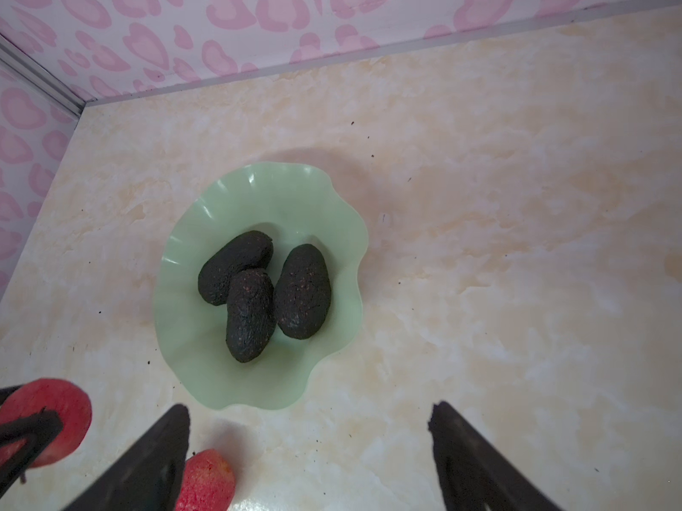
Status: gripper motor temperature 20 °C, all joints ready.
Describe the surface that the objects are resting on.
Glossy cream and beige marble-patterned surface
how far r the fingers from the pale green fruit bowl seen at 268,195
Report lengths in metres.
Around 0.252 meters
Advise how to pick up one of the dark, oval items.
Close the jaws gently around its narrower sides and lift it straight up, without knocking the others.
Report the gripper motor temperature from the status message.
20 °C
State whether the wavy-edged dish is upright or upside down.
Upright
